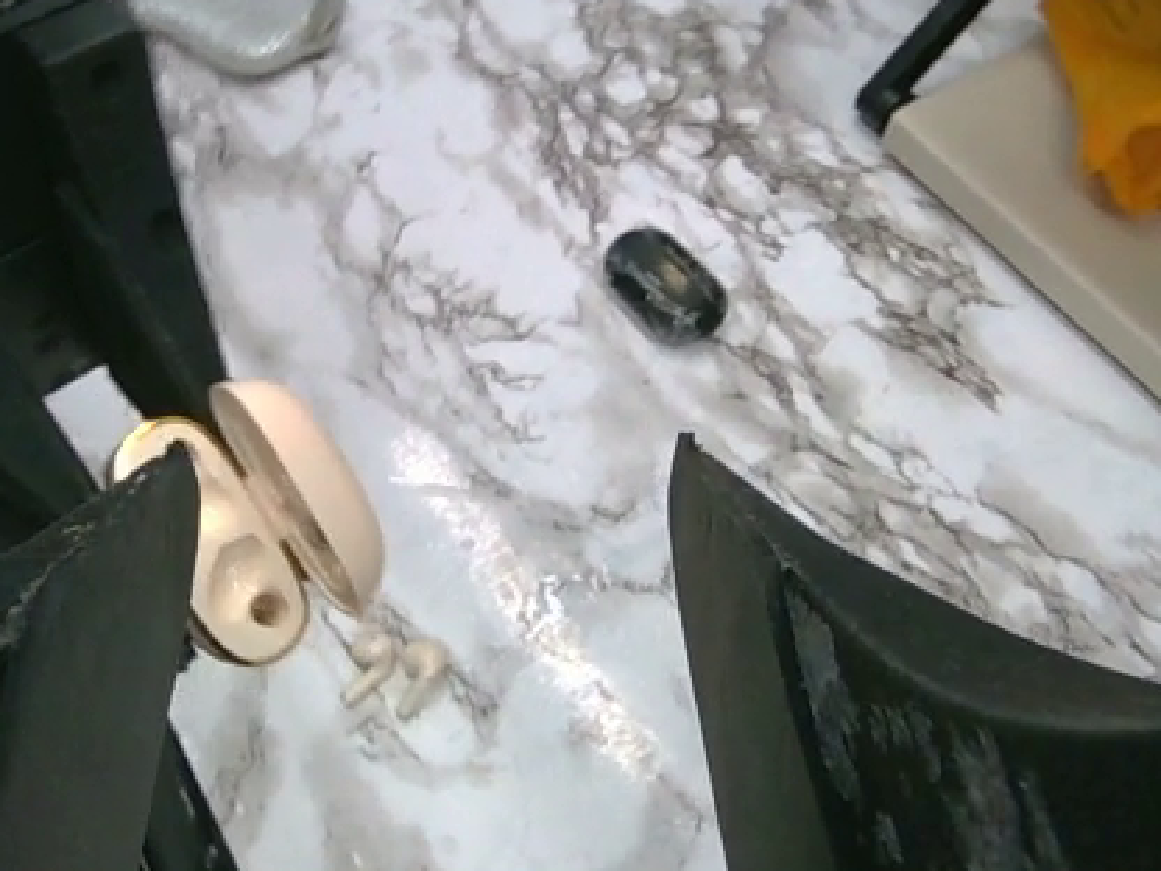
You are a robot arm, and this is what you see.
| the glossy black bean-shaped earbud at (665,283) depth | 0.51 m |
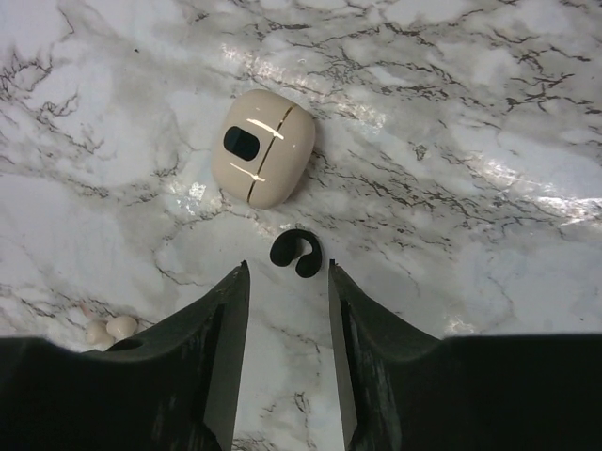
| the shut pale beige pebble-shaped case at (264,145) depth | 0.17 m |
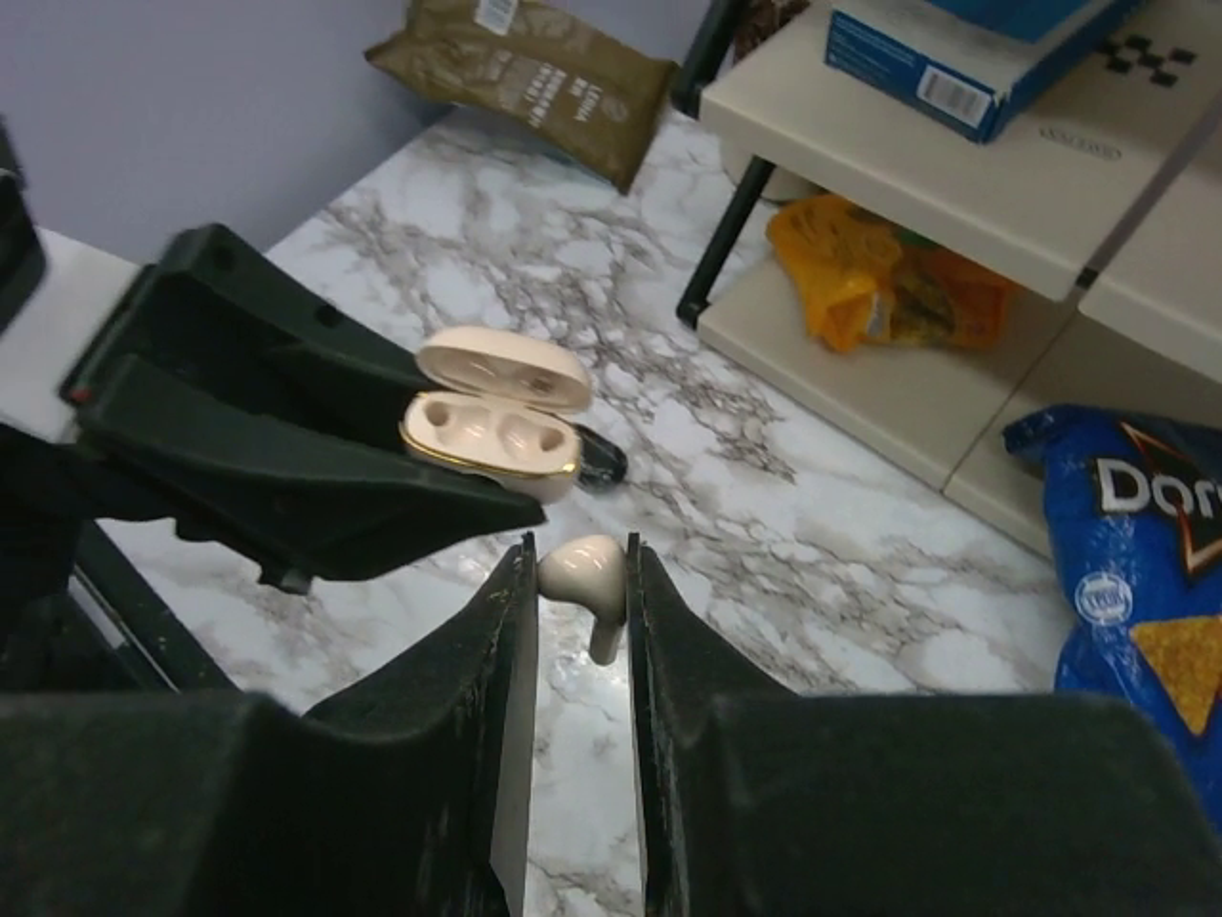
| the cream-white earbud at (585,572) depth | 0.13 m |
